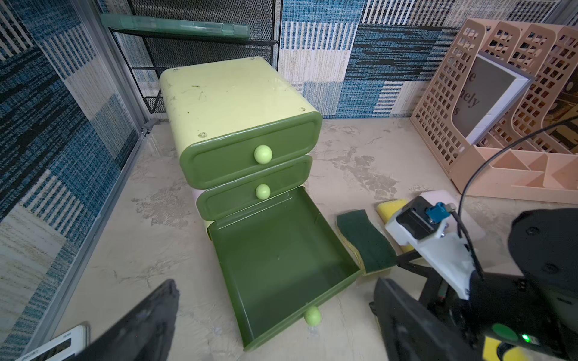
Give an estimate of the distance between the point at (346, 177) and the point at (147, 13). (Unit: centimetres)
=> The estimated distance from the point at (147, 13) to the point at (346, 177) is 60.5 centimetres.
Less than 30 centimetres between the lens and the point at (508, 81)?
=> No
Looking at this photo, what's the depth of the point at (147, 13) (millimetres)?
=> Looking through the camera, the point at (147, 13) is about 481 millimetres away.
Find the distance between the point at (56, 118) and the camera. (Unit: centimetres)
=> The point at (56, 118) sits 36.8 centimetres from the camera.
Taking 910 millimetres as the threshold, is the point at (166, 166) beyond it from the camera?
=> No
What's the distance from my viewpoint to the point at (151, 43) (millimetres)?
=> From the viewpoint of this photo, the point at (151, 43) is 527 millimetres away.
